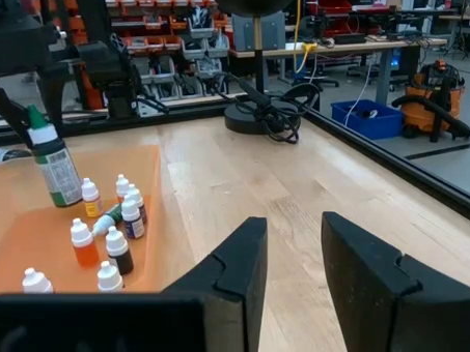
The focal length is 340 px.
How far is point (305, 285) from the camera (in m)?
0.291
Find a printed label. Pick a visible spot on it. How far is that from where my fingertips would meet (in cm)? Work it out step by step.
Where the fingertips would meet: pixel (294, 224), depth ~ 10.9 cm
Printed label: pixel (63, 181), depth ~ 37.3 cm
Forward = object depth - fingertip depth = 37.3 - 10.9 = 26.4 cm
Right of the fingertips ~ -23.3 cm
Down from the fingertips ~ -0.3 cm
Distance = sqrt(forward**2 + right**2 + down**2) = sqrt(26.4**2 + (-23.3)**2 + (-0.3)**2) = 35.2 cm
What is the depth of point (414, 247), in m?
0.330
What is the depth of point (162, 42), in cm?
214.6
